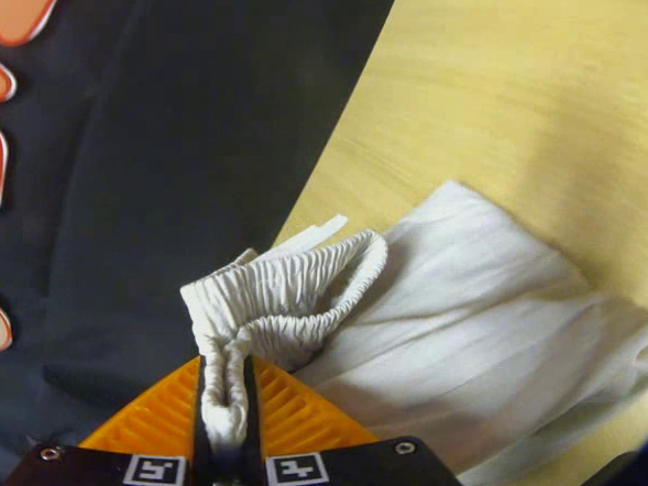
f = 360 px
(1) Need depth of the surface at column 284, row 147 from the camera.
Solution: 52.9 cm
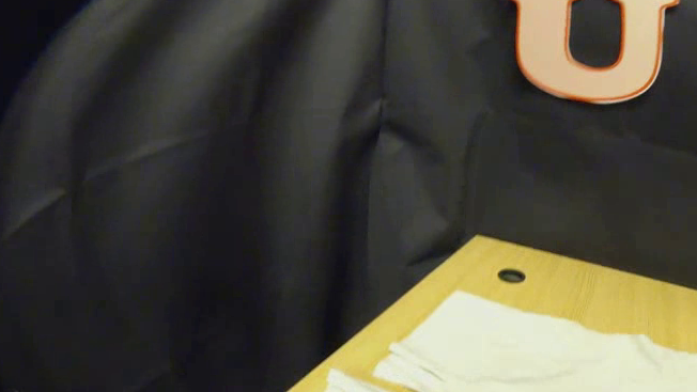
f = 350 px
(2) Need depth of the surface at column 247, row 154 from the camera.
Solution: 63.1 cm
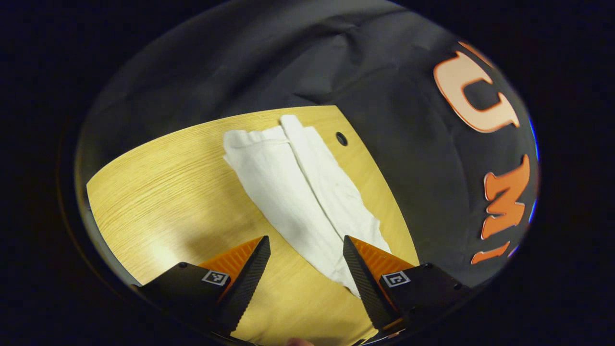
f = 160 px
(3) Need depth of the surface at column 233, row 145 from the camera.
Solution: 21.6 cm
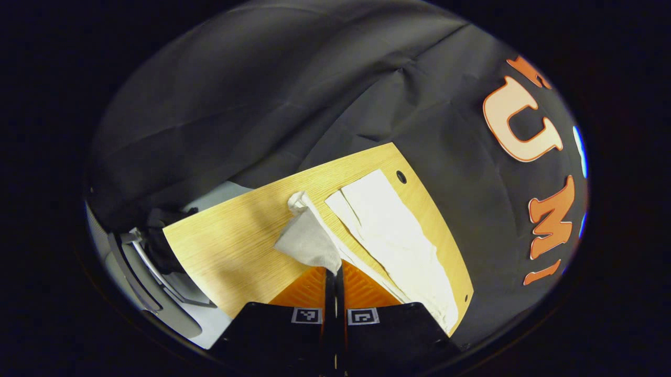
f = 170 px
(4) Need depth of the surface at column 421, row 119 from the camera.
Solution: 52.9 cm
